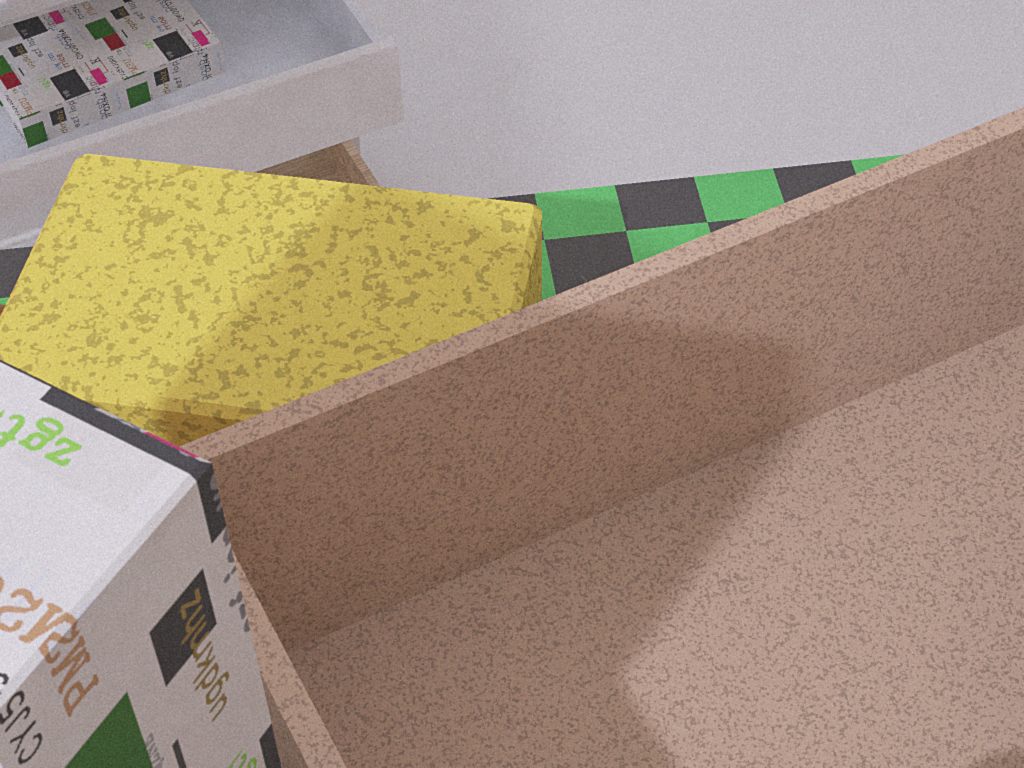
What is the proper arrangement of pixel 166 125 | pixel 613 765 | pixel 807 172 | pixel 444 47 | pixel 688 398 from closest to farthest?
pixel 613 765, pixel 688 398, pixel 807 172, pixel 166 125, pixel 444 47

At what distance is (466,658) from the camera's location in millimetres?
381

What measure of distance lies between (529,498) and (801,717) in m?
0.073

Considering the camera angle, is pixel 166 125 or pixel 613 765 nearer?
pixel 613 765

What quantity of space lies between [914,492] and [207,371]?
0.526 feet

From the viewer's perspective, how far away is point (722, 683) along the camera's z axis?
1.235 feet

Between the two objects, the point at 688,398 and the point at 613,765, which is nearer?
the point at 613,765

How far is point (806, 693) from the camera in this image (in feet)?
1.229

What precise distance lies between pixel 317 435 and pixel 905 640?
137mm

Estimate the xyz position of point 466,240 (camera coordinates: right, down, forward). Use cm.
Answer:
(-1.0, -3.3, 41.2)

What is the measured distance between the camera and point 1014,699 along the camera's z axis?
373mm

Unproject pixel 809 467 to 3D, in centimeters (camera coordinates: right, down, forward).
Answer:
(6.8, 1.9, 41.3)

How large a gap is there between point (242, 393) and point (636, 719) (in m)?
0.108

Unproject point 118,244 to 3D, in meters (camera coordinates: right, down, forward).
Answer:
(-0.090, -0.032, 0.412)

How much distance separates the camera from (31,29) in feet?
4.839

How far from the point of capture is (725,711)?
0.372 m

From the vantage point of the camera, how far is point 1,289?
1.500ft

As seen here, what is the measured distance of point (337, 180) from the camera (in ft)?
5.485

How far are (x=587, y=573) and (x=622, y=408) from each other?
0.040 metres

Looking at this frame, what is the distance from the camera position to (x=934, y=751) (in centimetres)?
36.6

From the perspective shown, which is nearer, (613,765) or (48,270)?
(613,765)

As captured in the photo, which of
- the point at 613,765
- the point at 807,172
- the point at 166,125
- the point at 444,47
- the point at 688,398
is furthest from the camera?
the point at 444,47
